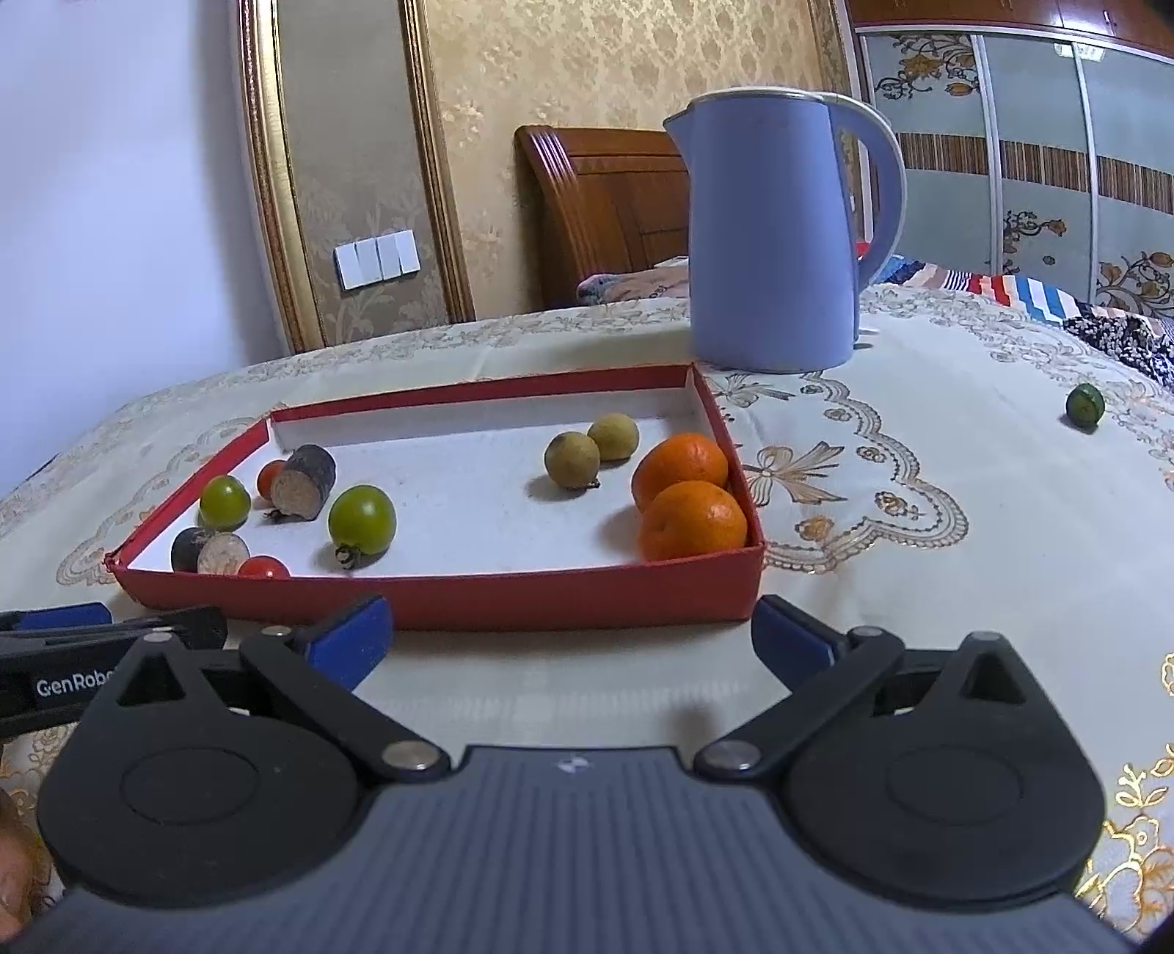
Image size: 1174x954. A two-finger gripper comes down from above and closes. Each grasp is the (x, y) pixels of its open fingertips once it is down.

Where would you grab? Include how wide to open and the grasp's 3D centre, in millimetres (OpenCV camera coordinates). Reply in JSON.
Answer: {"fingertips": [[506, 480], [645, 476]], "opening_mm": 74, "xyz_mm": [0, 6, 283]}

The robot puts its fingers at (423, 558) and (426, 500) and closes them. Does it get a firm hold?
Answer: No

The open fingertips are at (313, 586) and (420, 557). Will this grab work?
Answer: No

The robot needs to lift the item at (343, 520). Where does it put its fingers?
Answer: [[305, 582], [427, 502]]

